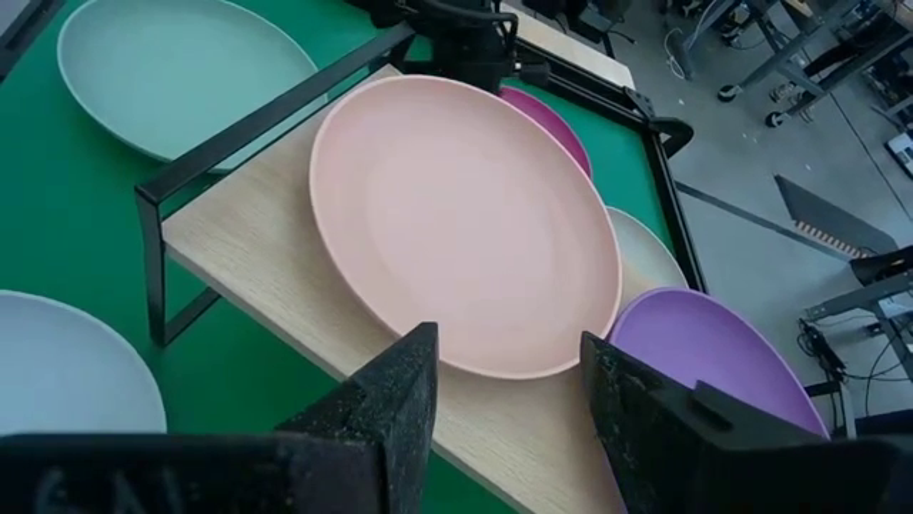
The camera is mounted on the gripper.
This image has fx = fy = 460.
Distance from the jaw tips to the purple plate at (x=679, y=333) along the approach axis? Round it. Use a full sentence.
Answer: The purple plate at (x=679, y=333) lies ahead of the gripper tips, along the gripper axis, by 19 cm.
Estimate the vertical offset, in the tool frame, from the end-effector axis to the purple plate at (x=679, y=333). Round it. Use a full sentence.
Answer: The up/down offset of the purple plate at (x=679, y=333) from the tool axis, in gripper coordinates, is 10 cm down.
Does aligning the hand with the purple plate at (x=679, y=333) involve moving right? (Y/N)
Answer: Y.
